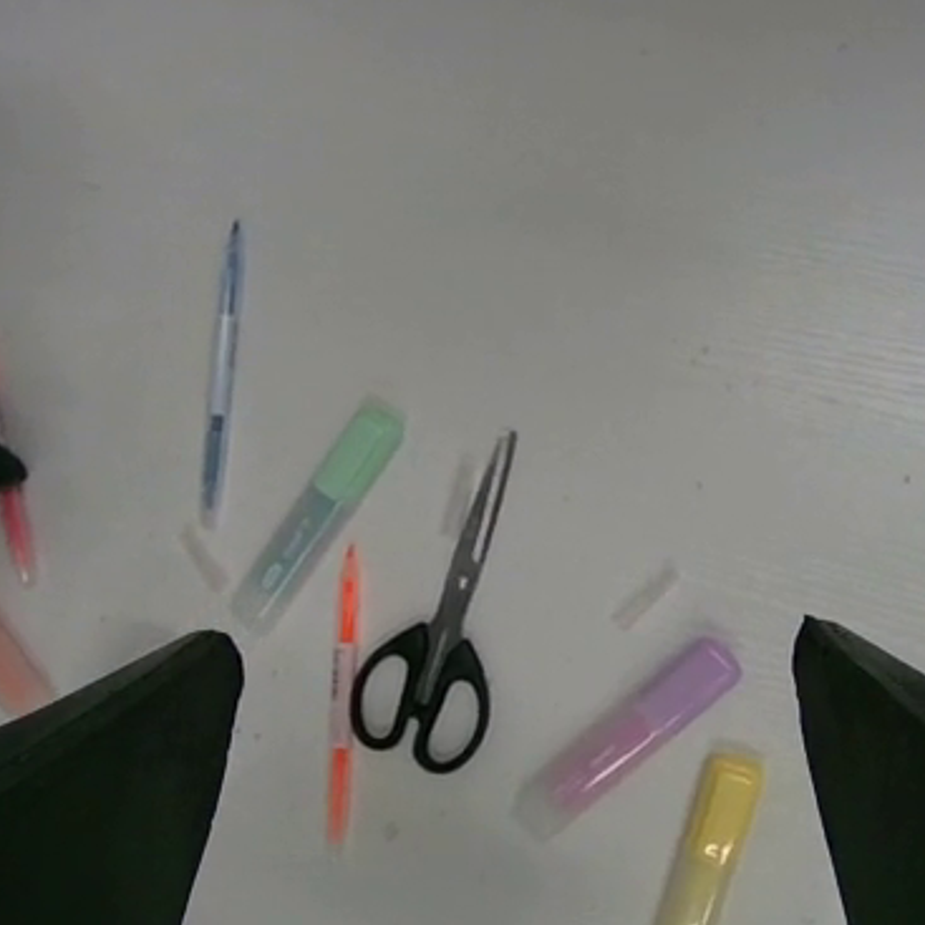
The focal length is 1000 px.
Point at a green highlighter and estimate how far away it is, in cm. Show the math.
Location: (374, 434)
Endpoints: (243, 620), (393, 408)
Size in the image = sqrt((393 - 243)**2 + (620 - 408)**2) = 260 px
Real size ~ 12.5 cm
Distance from the camera = focal length * real size / size in the image = 1000 * 12.5 / 260 = 48.1 cm
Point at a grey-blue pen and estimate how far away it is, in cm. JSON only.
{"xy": [218, 442], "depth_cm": 47.6}
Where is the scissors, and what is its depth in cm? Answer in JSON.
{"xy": [434, 651], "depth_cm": 45.2}
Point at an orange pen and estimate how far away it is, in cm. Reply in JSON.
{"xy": [346, 656], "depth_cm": 45.9}
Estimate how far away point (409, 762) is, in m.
0.46
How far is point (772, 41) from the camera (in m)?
0.43
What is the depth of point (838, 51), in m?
0.43
